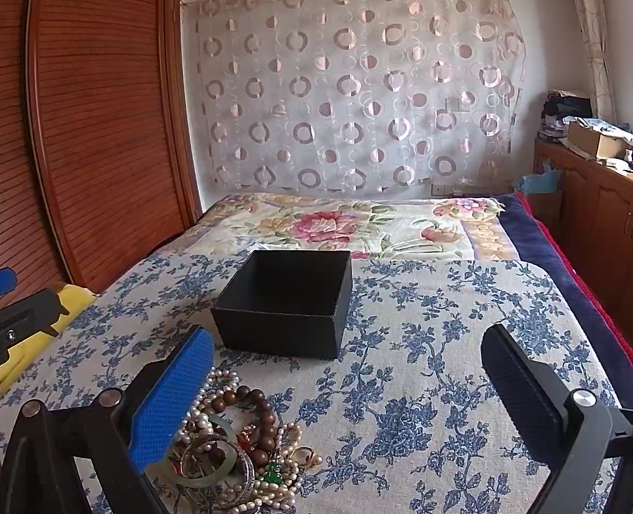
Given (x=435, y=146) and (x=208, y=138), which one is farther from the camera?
(x=208, y=138)

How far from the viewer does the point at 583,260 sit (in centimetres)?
129.6

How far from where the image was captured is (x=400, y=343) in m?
0.328

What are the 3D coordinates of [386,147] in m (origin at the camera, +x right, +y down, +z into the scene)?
(0.461, -0.732, 2.070)

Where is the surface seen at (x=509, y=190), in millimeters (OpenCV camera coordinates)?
(1325, -453, 1947)

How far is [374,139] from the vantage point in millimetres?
2060

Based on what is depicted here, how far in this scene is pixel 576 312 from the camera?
2.133ft

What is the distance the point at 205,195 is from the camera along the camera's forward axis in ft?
8.151

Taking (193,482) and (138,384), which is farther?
(193,482)

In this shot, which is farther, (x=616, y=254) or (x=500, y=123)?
(x=500, y=123)

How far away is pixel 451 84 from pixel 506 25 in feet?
2.013

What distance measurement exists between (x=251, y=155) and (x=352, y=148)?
73.7cm

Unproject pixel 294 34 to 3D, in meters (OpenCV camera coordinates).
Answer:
(-0.182, -1.464, 1.805)

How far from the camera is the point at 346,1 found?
1.640 meters

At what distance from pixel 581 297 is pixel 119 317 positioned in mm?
1058

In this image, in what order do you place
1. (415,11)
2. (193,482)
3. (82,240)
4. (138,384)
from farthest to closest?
(415,11) → (82,240) → (193,482) → (138,384)

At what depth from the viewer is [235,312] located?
313mm

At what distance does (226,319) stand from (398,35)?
2091 mm

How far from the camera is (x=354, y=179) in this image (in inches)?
87.18

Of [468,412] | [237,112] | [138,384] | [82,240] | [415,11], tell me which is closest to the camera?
[138,384]

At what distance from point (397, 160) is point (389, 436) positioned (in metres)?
2.085

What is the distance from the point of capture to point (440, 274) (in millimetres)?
432

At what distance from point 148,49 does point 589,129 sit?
214.4 cm
